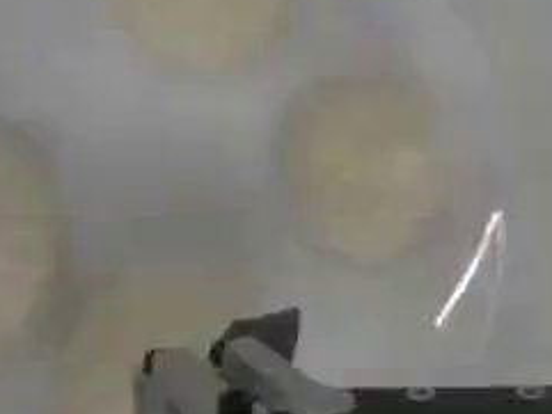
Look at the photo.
(1) Which is closer to where the photo was taken from, the spot at (58, 378) or the spot at (392, 268)?
Solution: spot at (58, 378)
(2) Can you see whether the spot at (505, 62) or the spot at (147, 181) is farther from the camera?
Solution: spot at (505, 62)
(3) Please tell me the depth of the spot at (188, 138) as seen from the camera. Use inches. Just the number.
Solution: 12.5
(4) how far the spot at (413, 97) from the spot at (505, 62)
Use inches. Just the number.
Solution: 2.6
(5) Depth check: which is nearer the camera, the spot at (10, 245) or the spot at (413, 97)?
Solution: spot at (10, 245)
(6) Compute the norm of the vector from the spot at (58, 378) to the spot at (188, 138). Use inches. Just the number.
Solution: 4.0
